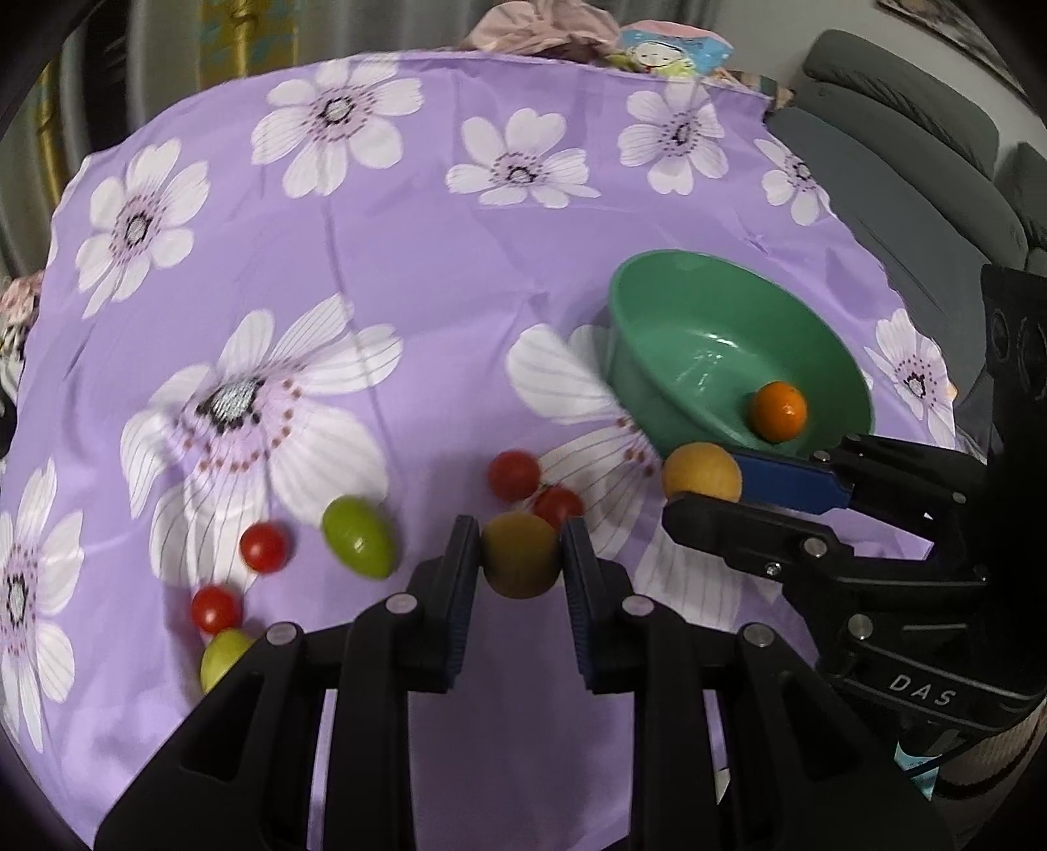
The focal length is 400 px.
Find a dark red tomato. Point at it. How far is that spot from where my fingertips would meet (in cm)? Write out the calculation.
Where the fingertips would meet: at (524, 532), depth ≈ 13.1 cm
Dark red tomato: at (514, 474), depth ≈ 21.1 cm
Ahead = object depth - fingertip depth = 21.1 - 13.1 = 8.0 cm
Right of the fingertips ≈ -0.5 cm
Down from the fingertips ≈ -1.0 cm
Straight-line distance = √(ahead² + right² + down²) = √(8.0² + (-0.5)² + (-1.0)²) = 8.1 cm
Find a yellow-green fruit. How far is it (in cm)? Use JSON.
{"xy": [521, 548], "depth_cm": 10.8}
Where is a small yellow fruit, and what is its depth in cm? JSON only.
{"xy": [699, 468], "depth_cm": 11.4}
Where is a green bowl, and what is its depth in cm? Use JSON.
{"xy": [703, 332], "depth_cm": 31.7}
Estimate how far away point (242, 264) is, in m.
0.34
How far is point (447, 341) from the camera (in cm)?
25.9
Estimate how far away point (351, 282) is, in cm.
32.8
